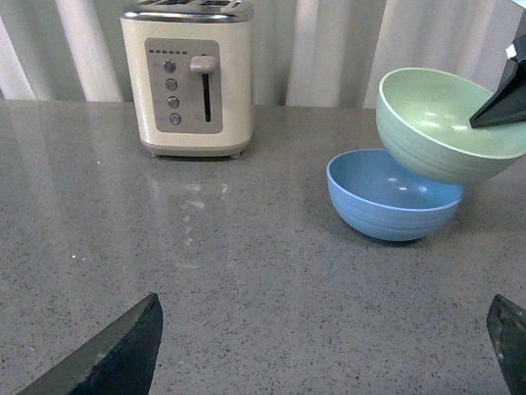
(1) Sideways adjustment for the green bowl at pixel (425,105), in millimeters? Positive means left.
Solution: -142
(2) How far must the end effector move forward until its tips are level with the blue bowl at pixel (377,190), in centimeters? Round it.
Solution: 33
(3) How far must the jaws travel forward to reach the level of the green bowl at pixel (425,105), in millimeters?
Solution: 345
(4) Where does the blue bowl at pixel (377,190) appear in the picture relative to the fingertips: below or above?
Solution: above
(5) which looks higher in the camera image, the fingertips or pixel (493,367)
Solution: the fingertips
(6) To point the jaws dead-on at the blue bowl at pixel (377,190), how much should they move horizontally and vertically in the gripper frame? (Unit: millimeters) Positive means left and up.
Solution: [-97, -118]
